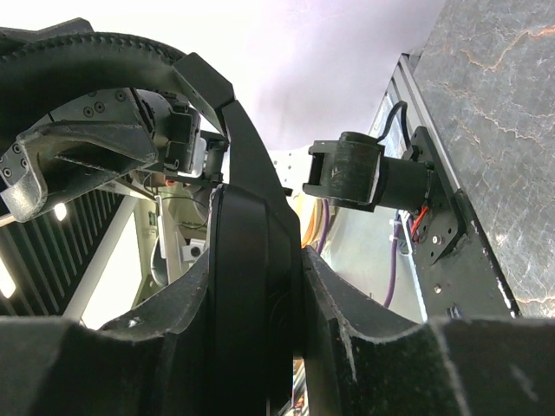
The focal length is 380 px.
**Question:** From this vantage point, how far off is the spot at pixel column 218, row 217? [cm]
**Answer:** Its depth is about 10.8 cm.

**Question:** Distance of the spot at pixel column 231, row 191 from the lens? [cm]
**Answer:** I'd estimate 11.6 cm.

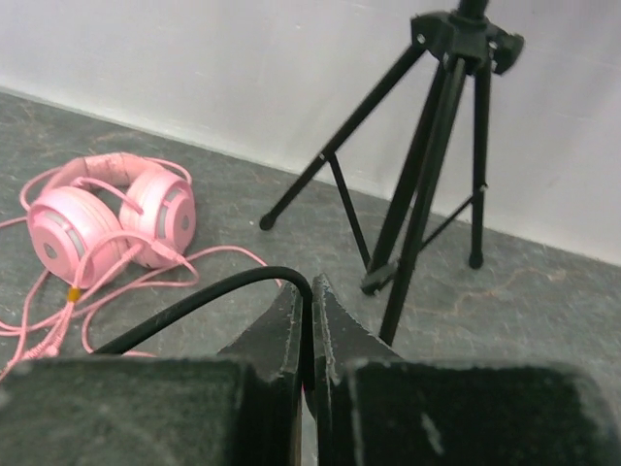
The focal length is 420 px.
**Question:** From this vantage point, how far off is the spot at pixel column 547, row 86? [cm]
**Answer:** Its depth is about 47.7 cm.

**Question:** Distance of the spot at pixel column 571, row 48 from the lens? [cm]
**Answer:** I'd estimate 44.7 cm.

